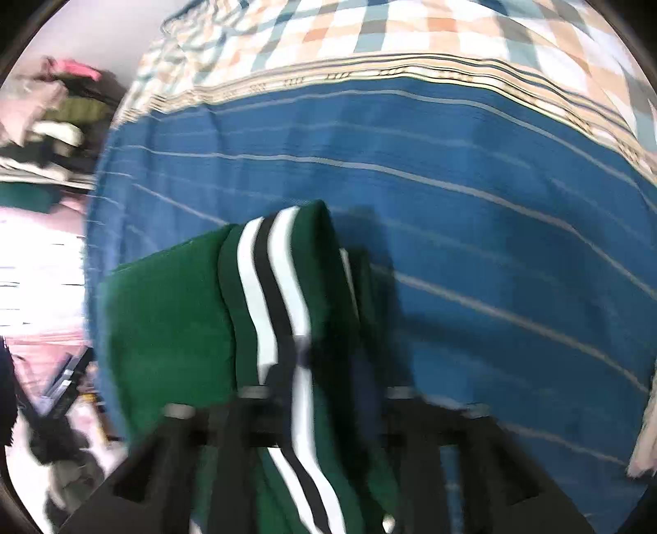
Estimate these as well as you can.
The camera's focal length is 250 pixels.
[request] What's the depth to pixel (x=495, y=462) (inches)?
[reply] Approximately 1.7 inches
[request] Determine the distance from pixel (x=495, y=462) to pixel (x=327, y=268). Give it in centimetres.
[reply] Approximately 9.4 centimetres
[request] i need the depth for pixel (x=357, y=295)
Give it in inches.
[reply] Approximately 4.5 inches
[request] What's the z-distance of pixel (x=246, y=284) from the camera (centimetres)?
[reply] Approximately 10.7 centimetres
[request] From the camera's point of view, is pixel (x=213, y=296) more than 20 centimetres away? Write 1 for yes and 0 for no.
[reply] 0
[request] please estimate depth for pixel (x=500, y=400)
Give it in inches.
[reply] Approximately 3.9 inches
